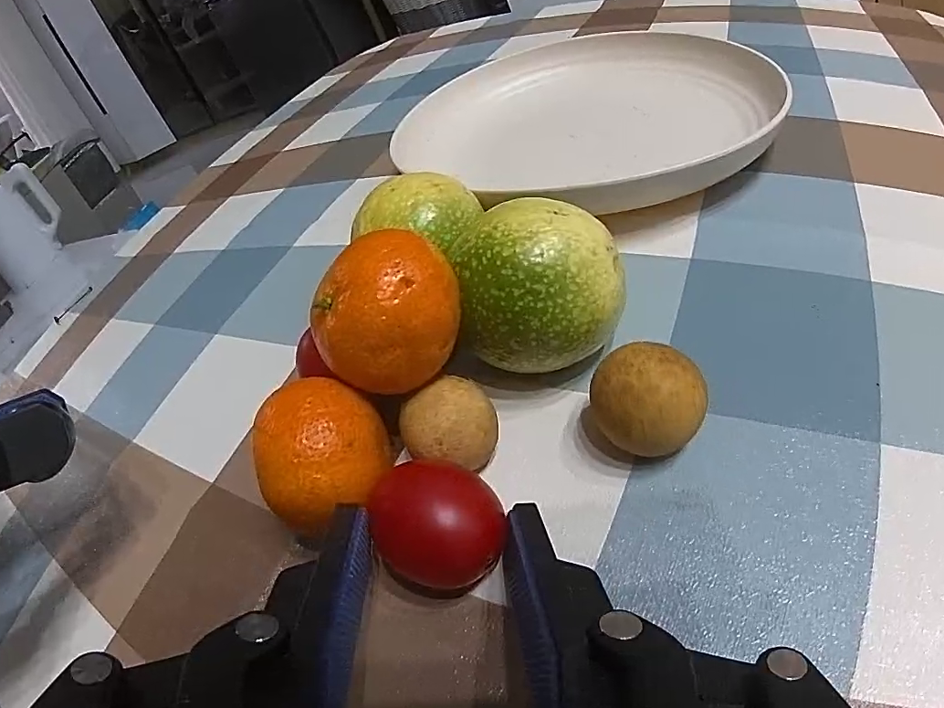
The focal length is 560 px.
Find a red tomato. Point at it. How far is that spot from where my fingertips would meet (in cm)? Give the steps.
Where the fingertips would meet: at (438, 540), depth: about 12.9 cm
Red tomato: at (436, 530), depth: about 11.4 cm
Forward = object depth - fingertip depth = 11.4 - 12.9 = -1.5 cm
Right of the fingertips: about -0.1 cm
Down from the fingertips: about -0.6 cm
Total distance = sqrt(forward^2 + right^2 + down^2) = sqrt((-1.5)^2 + (-0.1)^2 + (-0.6)^2) = 1.6 cm
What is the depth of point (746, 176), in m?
0.19
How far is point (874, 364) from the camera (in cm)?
12.3
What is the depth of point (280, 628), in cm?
7.9
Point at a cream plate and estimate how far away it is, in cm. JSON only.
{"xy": [683, 178], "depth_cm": 17.1}
